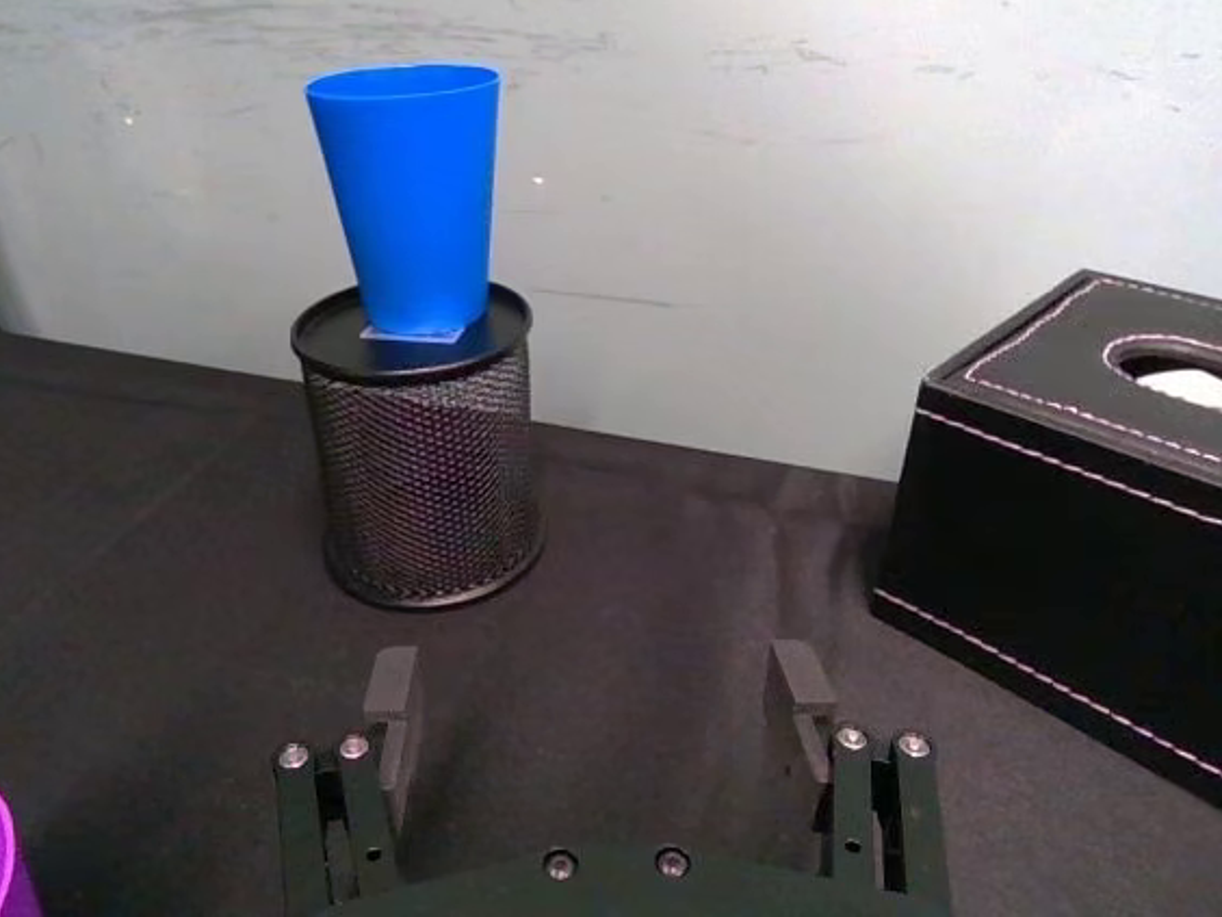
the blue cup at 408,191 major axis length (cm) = 10
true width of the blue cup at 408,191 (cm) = 5
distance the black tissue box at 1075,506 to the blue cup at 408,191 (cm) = 21
